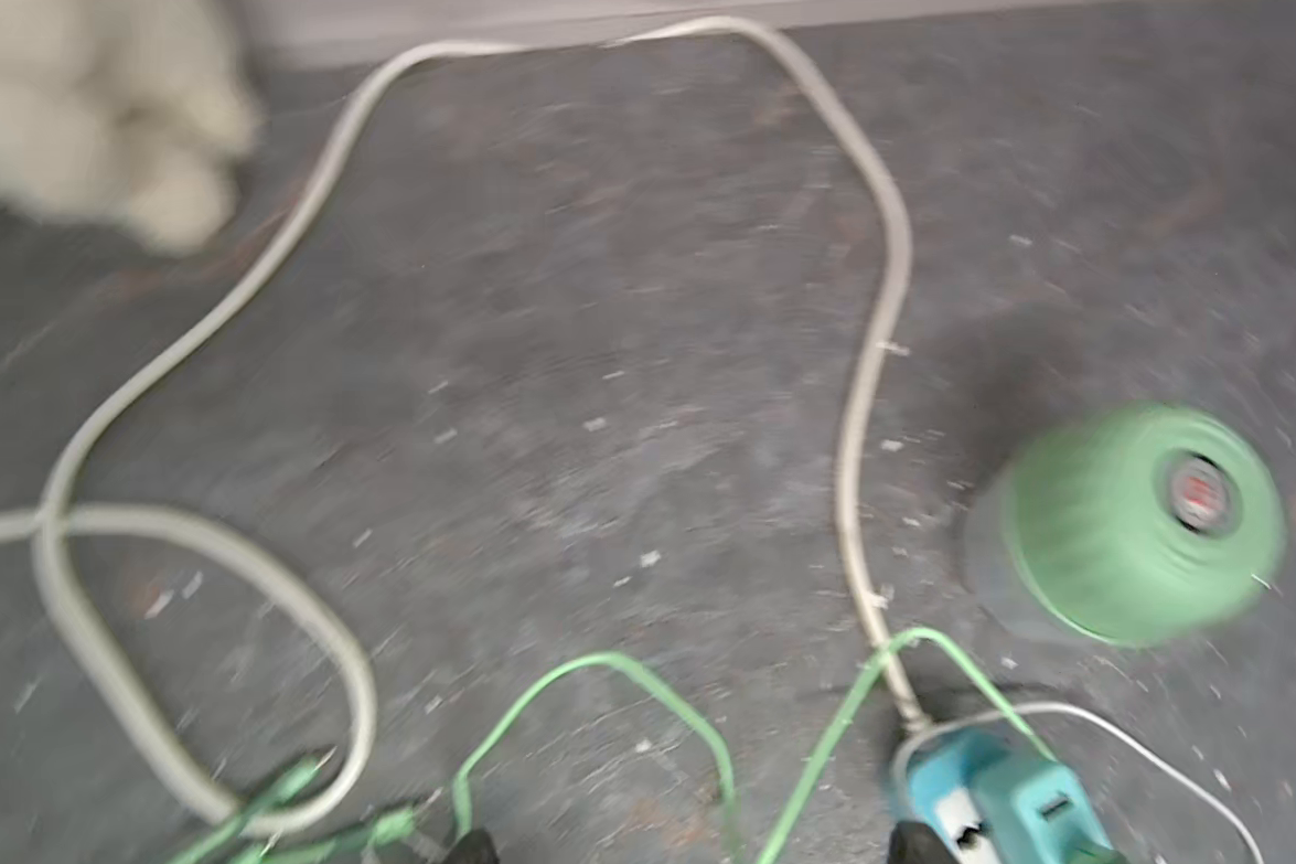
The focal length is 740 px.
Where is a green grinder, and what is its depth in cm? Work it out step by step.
Pixel: (1125, 531)
Opposite edges: (1084, 422), (1158, 643)
Apparent span = sqrt((1158 - 1084)**2 + (643 - 422)**2) = 233 px
Actual span ~ 8.5 cm
Depth = focal length * actual span / apparent span = 740 * 8.5 / 233 = 27.0 cm
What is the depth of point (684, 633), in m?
0.34
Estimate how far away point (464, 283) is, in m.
0.38
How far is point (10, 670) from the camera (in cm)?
30.6
